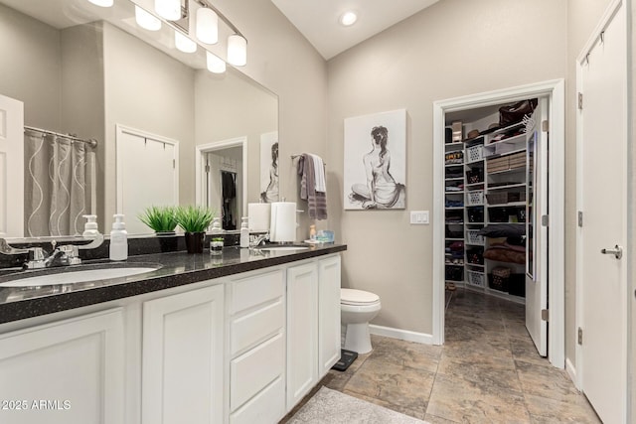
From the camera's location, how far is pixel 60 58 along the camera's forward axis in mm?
1190

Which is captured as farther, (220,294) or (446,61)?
(446,61)

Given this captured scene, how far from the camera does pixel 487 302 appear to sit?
3.82 m

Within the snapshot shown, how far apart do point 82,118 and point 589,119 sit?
257 centimetres

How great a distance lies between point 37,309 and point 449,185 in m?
4.83

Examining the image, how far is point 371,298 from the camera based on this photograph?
2367 millimetres

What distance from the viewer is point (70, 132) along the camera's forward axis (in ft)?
3.99

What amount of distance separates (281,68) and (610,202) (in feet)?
7.34

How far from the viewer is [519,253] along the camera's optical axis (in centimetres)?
369

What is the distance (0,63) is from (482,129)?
16.2 feet

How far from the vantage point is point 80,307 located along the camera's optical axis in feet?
2.36

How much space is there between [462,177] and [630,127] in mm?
3392

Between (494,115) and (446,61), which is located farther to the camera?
(494,115)

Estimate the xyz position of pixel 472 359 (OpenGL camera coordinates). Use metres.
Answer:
(1.16, -1.11, -2.28)

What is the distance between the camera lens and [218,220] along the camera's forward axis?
192 centimetres

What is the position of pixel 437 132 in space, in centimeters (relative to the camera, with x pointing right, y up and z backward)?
(100, 66, -255)

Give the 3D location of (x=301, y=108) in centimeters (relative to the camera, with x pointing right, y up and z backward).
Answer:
(-14, 91, -267)

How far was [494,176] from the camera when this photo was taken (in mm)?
4246

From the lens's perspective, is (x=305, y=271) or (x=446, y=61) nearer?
(x=305, y=271)

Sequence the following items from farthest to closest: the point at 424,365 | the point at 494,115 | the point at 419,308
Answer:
the point at 494,115 → the point at 419,308 → the point at 424,365

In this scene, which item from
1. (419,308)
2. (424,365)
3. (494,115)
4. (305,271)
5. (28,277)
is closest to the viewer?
(28,277)

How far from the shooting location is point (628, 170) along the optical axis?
1.29 m

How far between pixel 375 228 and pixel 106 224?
208 cm
